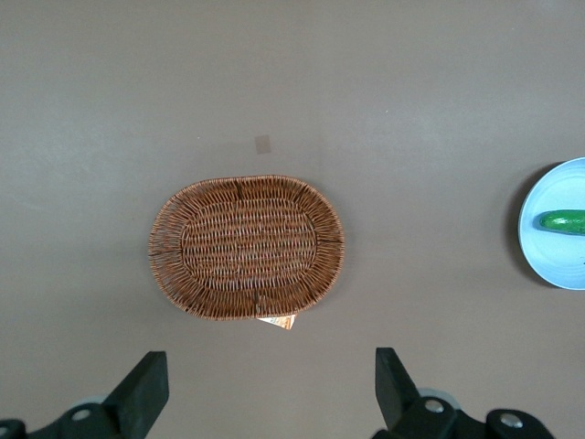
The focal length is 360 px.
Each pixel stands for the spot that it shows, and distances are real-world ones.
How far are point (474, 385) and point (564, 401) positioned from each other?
169 millimetres

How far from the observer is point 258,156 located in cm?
57.3

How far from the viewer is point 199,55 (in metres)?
0.55

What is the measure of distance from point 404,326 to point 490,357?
0.17 m

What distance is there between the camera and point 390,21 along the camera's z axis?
55.1 cm

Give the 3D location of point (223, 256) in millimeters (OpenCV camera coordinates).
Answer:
(-118, 53, 583)

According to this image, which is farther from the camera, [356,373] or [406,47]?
[356,373]

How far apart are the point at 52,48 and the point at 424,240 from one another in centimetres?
66.4

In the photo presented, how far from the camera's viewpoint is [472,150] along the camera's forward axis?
581mm

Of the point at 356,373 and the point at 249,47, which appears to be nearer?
the point at 249,47

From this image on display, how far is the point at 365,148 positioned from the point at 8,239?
598 mm

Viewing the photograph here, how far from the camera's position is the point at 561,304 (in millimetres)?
619

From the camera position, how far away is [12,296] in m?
0.58

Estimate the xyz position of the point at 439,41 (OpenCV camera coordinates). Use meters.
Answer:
(0.228, -0.289, 0.557)

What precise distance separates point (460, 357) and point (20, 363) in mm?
759

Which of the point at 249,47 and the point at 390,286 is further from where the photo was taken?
the point at 390,286

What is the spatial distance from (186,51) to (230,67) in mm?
71

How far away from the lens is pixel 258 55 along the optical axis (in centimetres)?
55.1

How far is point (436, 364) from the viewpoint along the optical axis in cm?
62.5

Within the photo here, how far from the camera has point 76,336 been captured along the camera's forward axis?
0.60m

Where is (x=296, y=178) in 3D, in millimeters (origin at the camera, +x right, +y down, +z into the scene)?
(2, -72, 562)
